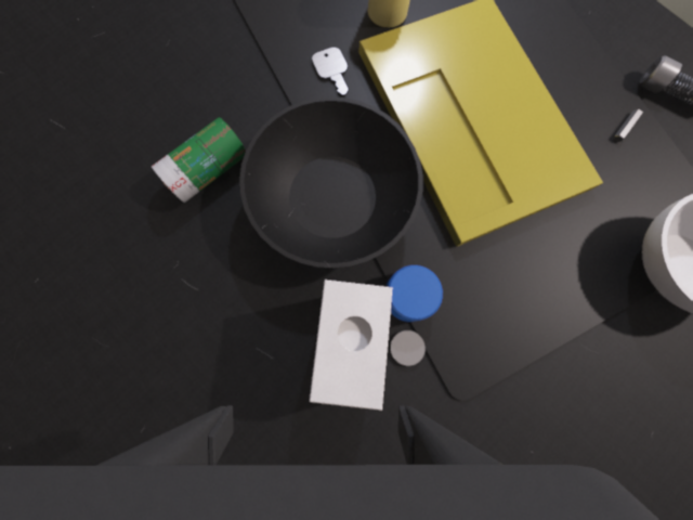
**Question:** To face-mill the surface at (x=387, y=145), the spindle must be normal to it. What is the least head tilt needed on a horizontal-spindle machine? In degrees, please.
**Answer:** 34°

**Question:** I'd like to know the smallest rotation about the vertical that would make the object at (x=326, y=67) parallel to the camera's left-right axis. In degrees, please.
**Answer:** 67°

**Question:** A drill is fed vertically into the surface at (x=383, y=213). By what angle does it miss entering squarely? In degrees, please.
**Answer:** 42°

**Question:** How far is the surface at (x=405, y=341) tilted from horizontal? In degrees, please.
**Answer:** 0°

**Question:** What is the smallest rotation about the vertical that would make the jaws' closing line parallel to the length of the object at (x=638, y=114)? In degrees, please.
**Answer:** 50°

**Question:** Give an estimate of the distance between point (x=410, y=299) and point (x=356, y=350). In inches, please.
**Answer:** 3 inches

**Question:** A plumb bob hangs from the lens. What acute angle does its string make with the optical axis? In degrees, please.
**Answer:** 12°

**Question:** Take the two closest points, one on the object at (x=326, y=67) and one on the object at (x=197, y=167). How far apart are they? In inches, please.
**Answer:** 4 inches

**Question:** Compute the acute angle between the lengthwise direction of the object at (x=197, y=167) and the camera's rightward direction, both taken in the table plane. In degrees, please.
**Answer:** 42°

